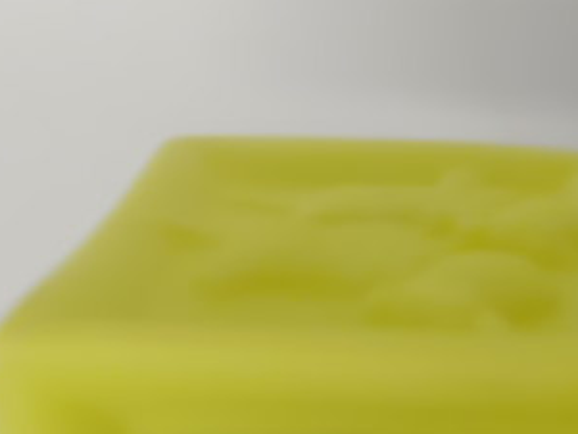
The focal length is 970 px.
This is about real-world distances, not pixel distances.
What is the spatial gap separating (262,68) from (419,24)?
61 mm

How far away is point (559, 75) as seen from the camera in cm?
35.0

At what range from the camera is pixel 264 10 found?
0.357 metres

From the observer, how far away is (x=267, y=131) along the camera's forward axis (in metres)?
0.371

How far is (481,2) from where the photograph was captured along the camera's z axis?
345mm

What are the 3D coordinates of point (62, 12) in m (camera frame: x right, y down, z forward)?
(-0.083, -0.076, 0.367)

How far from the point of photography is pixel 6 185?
392 millimetres

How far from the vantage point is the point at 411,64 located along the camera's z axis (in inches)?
14.04

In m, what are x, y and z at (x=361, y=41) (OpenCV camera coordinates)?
(0.027, -0.065, 0.356)

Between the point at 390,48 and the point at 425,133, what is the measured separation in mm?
35

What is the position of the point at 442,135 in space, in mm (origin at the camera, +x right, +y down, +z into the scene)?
(58, -31, 363)

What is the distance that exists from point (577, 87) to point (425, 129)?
59 millimetres

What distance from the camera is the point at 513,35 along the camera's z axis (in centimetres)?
34.8

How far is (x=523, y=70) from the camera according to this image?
351mm

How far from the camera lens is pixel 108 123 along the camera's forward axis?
379mm

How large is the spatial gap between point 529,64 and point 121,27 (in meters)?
0.152
